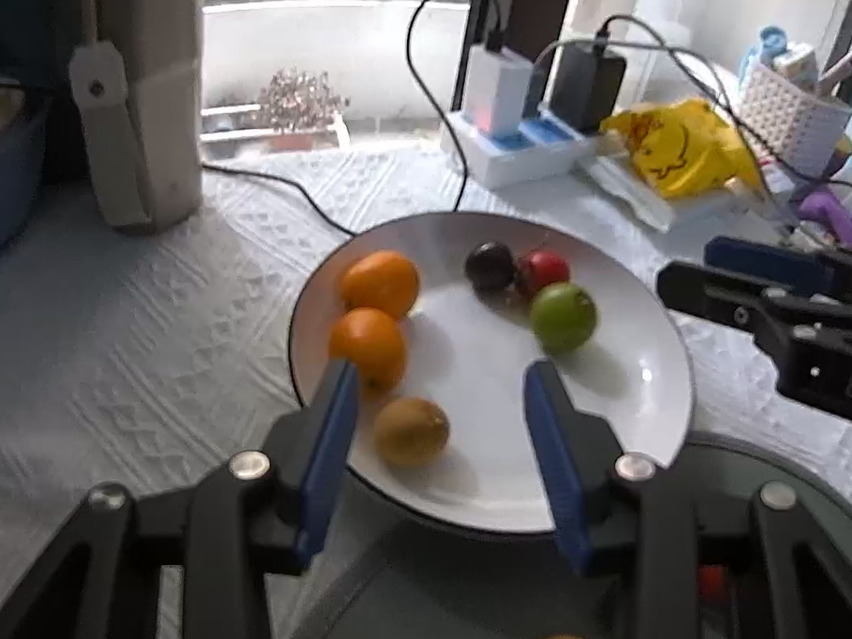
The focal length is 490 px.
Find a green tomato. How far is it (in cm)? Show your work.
Position in the image: (562, 314)
Edge pixels: (547, 286), (579, 345)
Apparent span = √((579 - 547)² + (345 - 286)²) = 67 px
Physical span ≈ 3.2 cm
Distance = focal length × physical span / apparent span = 490 × 3.2 / 67 = 23.4 cm
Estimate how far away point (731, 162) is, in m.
0.34
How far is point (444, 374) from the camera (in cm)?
21.5
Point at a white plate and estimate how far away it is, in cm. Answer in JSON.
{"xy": [469, 350], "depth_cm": 22.8}
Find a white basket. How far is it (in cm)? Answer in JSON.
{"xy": [804, 125], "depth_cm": 35.0}
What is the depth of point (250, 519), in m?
0.07
